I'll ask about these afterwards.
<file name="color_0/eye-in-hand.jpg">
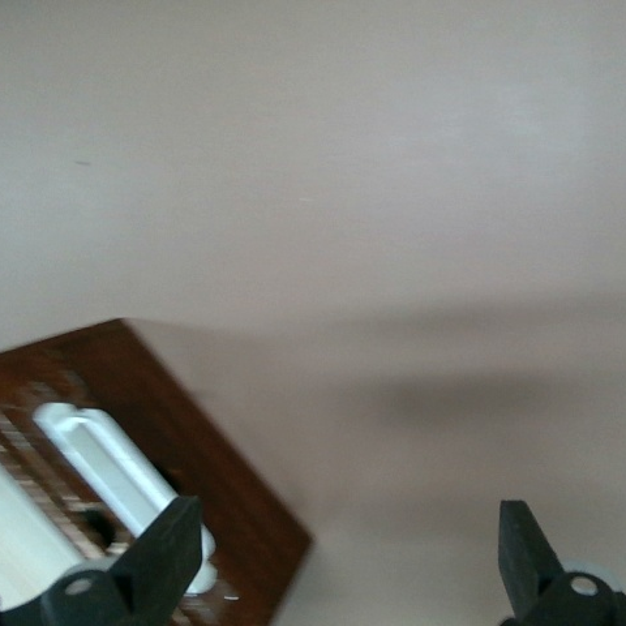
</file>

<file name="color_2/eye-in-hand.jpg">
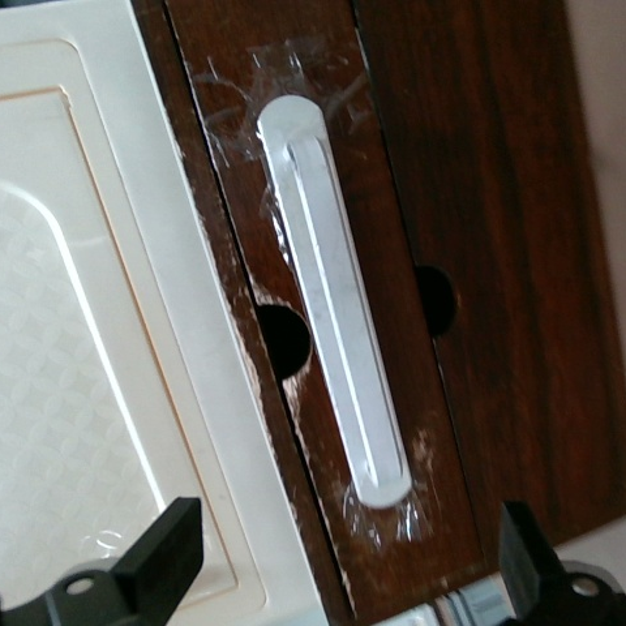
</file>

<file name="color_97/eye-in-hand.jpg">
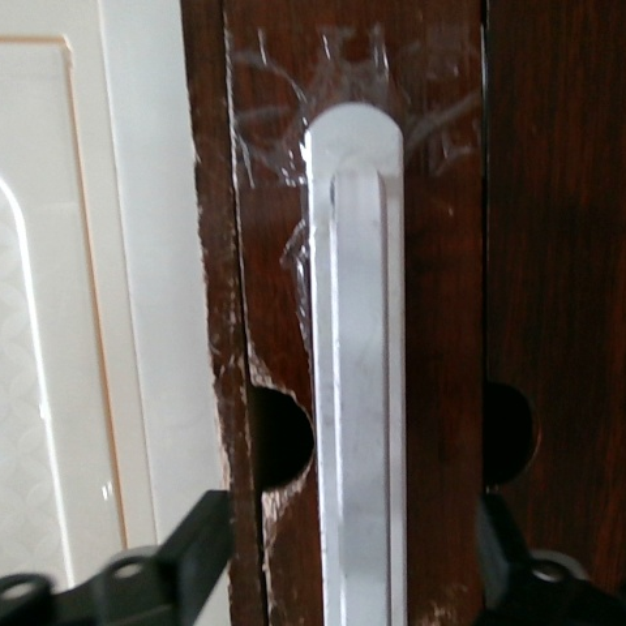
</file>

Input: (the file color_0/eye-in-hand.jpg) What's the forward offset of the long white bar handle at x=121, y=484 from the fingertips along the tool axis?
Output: 25.2 cm.
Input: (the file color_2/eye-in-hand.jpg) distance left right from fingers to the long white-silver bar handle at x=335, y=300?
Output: Left: 1.0 cm.
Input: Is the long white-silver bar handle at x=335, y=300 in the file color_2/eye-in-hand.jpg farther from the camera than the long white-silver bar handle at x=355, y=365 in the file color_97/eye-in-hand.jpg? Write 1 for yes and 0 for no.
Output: 1
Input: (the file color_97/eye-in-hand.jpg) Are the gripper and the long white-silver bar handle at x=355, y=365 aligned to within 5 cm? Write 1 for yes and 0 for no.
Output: 1
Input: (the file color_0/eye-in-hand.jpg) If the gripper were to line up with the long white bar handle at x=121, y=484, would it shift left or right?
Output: Left.
